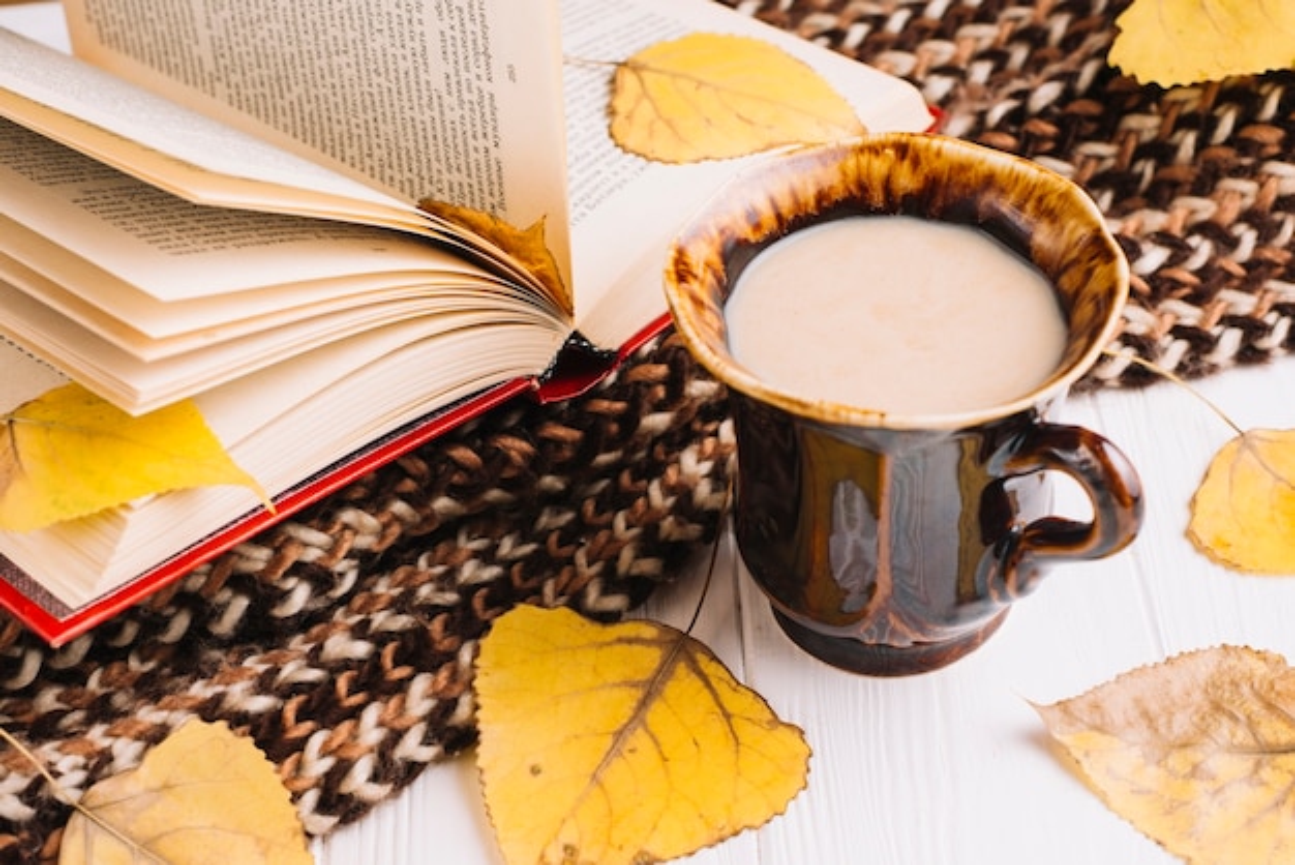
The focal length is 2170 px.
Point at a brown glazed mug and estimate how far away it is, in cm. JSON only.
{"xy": [898, 481], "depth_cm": 41.9}
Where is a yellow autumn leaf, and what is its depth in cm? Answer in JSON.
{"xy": [723, 100], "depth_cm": 55.9}
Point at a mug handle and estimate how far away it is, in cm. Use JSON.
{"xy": [1095, 483], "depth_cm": 41.4}
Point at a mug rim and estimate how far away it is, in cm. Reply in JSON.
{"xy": [780, 224], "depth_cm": 45.3}
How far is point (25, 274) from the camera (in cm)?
46.7
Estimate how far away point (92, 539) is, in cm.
44.7
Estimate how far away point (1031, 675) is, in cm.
46.9
